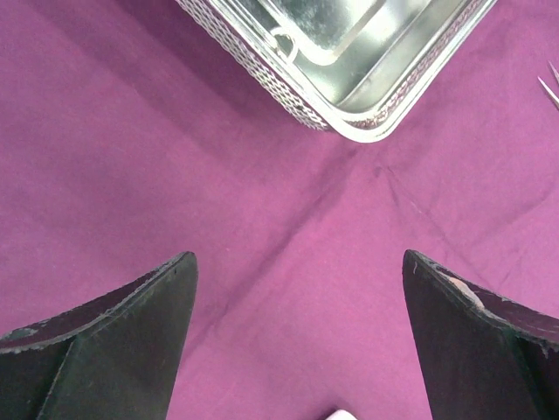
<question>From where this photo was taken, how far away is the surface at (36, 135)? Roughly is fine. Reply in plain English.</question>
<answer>Looking through the camera, the surface at (36, 135) is about 22 centimetres away.</answer>
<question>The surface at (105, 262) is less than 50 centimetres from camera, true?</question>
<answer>yes</answer>
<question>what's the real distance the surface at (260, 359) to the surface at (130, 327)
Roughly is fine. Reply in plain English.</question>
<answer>A string stretched from the surface at (260, 359) to the surface at (130, 327) would measure 21 centimetres.</answer>
